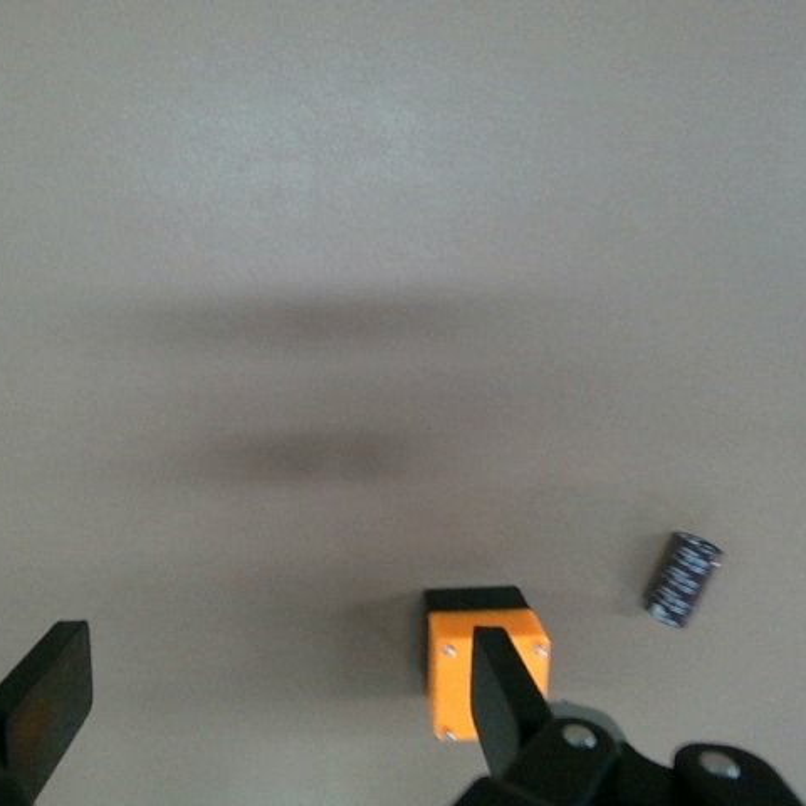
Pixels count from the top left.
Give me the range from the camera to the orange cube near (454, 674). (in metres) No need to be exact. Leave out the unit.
0.43

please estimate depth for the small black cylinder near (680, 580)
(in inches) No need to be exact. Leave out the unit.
18

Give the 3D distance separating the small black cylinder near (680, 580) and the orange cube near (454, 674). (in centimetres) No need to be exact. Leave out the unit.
17

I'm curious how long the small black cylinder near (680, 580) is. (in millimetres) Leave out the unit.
67

